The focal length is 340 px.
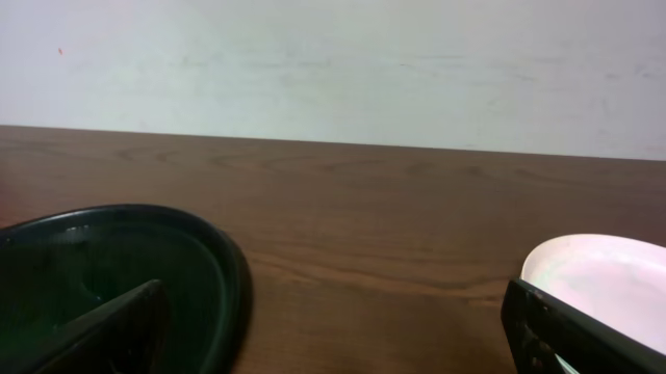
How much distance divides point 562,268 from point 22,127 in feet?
3.52

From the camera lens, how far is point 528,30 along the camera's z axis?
0.48m

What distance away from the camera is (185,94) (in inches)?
25.54

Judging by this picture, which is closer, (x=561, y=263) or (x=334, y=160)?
(x=561, y=263)

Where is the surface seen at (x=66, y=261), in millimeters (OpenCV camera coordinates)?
(-293, 84, 372)

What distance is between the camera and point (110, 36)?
624 mm

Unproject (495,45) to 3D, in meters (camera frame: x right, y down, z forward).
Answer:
(0.245, -0.208, 0.495)

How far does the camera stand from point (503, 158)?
1.810 ft

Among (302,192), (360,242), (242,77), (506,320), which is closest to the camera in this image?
(506,320)

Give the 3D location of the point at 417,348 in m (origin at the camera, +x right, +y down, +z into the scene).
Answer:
(0.070, 0.130, 0.267)

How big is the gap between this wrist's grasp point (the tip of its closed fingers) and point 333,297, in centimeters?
23.3

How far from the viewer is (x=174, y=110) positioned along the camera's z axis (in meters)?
0.67

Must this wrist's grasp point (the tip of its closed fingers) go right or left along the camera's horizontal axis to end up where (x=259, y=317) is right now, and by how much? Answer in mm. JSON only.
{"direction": "left", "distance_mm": 63}

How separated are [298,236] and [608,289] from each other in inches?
11.96

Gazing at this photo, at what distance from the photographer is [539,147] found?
554 mm

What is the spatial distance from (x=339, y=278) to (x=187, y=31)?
0.51m

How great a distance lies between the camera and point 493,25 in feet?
1.59

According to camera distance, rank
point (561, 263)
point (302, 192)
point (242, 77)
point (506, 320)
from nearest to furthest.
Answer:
point (506, 320) < point (561, 263) < point (302, 192) < point (242, 77)

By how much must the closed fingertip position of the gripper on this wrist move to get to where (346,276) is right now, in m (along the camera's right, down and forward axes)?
(0.016, 0.057, 0.245)

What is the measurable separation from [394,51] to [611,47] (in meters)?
0.30

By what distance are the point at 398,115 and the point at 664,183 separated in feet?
1.25

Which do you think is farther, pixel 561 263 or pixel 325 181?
pixel 325 181

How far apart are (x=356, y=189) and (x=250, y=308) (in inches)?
9.25

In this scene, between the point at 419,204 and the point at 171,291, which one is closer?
the point at 171,291

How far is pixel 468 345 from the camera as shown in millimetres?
267

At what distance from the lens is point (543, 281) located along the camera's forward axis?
285 mm

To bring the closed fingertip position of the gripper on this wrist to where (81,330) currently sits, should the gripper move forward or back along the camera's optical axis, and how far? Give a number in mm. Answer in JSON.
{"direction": "back", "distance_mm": 29}
